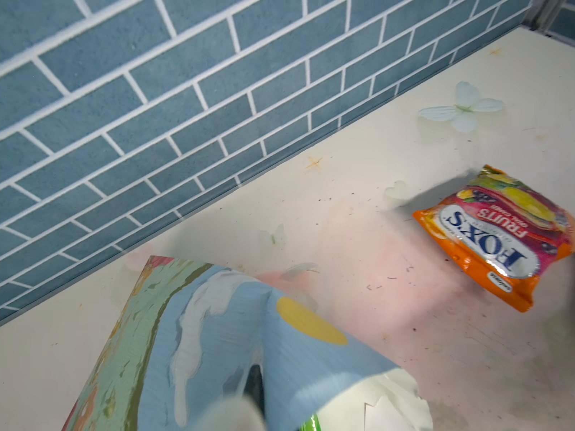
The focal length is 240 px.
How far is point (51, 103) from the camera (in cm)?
25.4
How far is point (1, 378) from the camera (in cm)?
37.9
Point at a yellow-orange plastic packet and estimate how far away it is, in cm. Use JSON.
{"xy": [502, 231], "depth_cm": 25.6}
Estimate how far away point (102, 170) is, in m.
0.329
